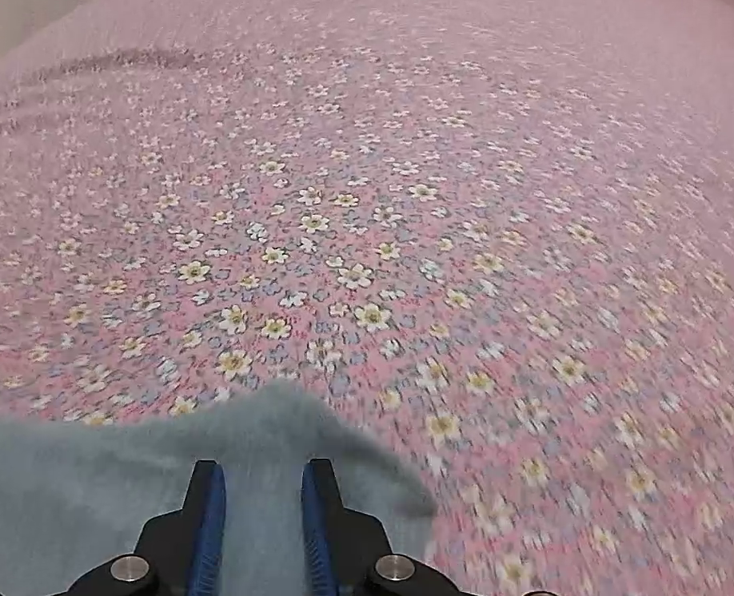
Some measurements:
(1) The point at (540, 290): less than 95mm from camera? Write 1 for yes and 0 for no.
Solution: 0
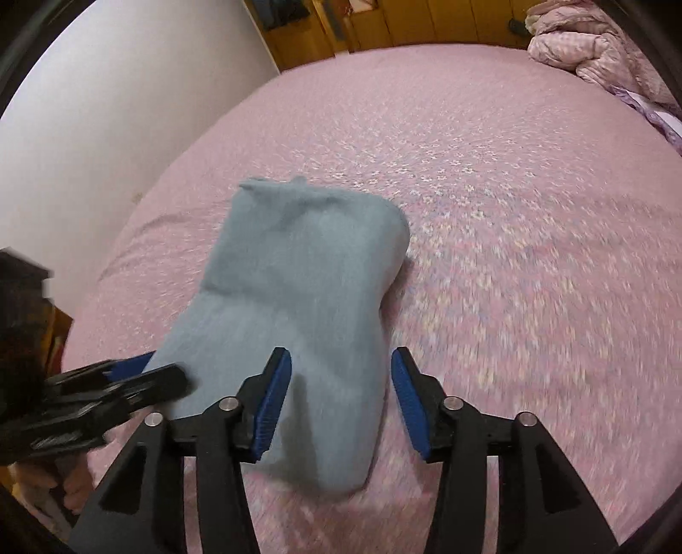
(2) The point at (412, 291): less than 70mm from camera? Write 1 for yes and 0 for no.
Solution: 0
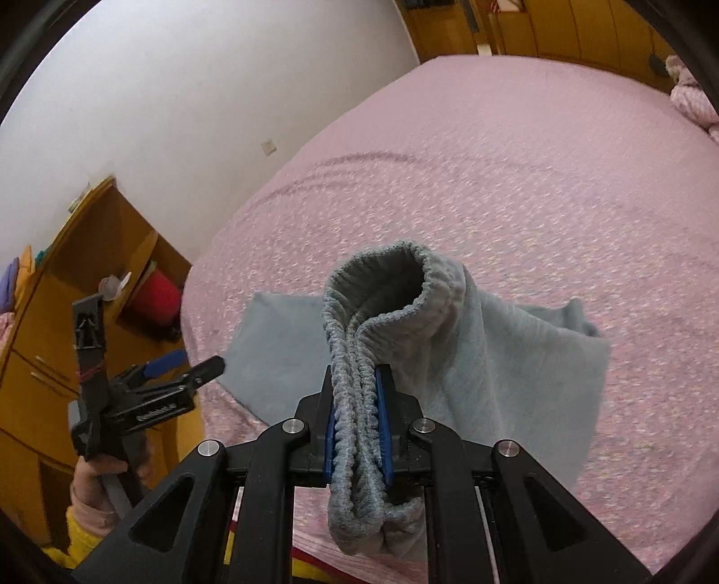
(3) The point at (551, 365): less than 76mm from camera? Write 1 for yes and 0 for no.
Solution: 0
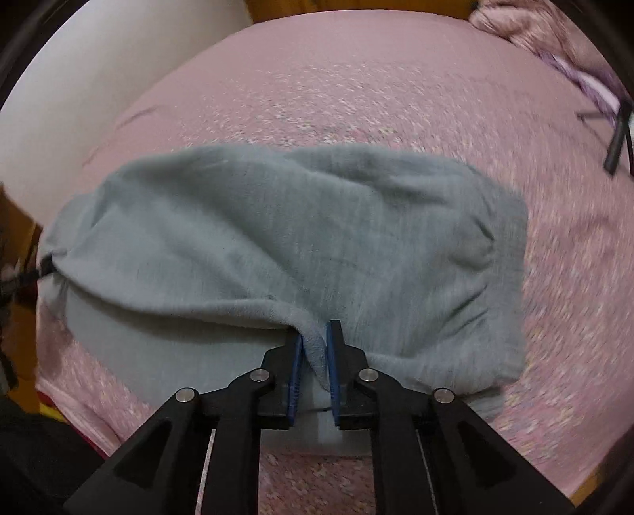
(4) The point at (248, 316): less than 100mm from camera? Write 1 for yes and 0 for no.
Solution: 0
